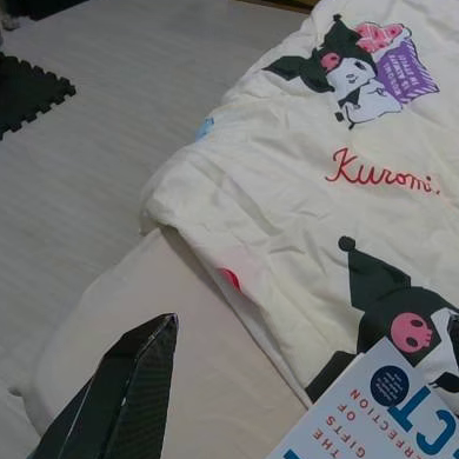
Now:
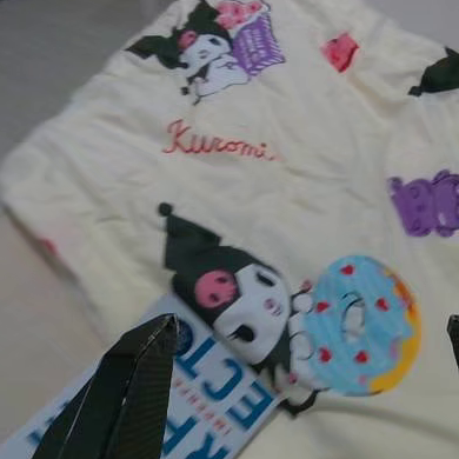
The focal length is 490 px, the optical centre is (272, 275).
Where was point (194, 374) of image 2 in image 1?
[409, 425]
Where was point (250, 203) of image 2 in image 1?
[429, 240]
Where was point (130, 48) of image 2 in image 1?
[268, 68]
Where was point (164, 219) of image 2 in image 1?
[346, 254]
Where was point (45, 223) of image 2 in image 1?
[221, 250]
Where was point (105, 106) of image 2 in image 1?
[260, 129]
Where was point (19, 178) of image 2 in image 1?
[184, 200]
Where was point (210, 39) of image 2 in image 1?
[354, 63]
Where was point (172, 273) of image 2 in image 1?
[361, 312]
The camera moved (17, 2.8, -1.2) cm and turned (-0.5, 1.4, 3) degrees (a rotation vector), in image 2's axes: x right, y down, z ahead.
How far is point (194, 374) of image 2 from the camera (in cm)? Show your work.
Same point in image 1: (409, 425)
Lens distortion: small
With the camera's turn undone = (409, 425) rotated by (0.5, -1.4, -3) degrees = (403, 412)
Parallax in x = 403 - 194 = 209 px
Pixels from centre = 403 - 272 = 131 px
Depth = (focal length * move right - pixels from centre * move ahead) / parallax = (490 * 17 - 131 * (-1.2)) / 209 = (8330 - (-157.2)) / 209 = 8487.2 / 209 = 40.6 cm
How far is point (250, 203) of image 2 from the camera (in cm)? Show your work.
Same point in image 1: (429, 240)
Lens distortion: small
With the camera's turn undone = (429, 240) rotated by (0.5, -1.4, -3) degrees = (414, 228)
Parallax in x = 414 - 250 = 164 px
Pixels from centre = 414 - 272 = 142 px
Depth = (focal length * move right - pixels from centre * move ahead) / parallax = (490 * 17 - 142 * (-1.2)) / 164 = (8330 - (-170.4)) / 164 = 8500.4 / 164 = 51.8 cm
